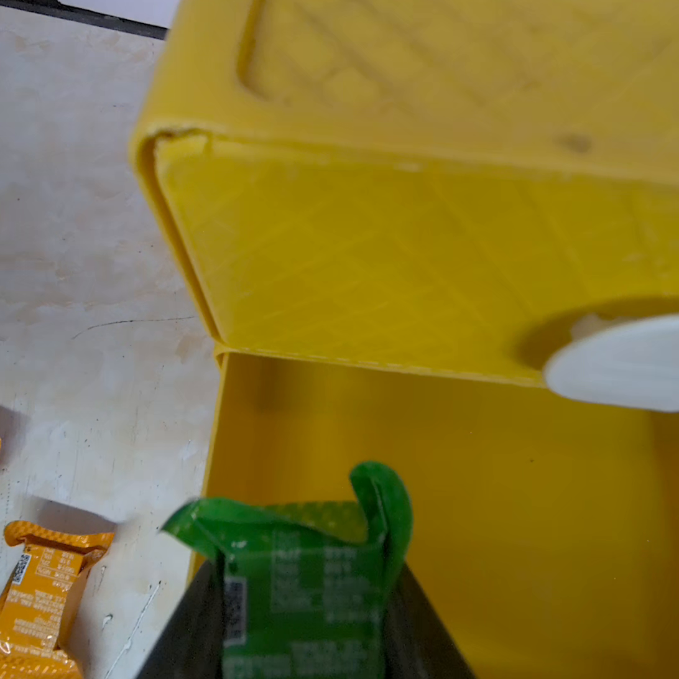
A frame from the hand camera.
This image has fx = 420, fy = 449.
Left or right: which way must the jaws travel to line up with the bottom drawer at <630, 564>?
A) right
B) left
A
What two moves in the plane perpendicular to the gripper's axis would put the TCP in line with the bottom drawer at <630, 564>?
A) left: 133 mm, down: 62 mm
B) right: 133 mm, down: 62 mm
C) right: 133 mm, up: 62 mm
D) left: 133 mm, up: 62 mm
B
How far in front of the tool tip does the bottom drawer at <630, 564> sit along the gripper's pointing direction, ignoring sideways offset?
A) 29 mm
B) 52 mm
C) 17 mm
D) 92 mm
B
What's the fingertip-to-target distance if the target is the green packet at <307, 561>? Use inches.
0.9 in
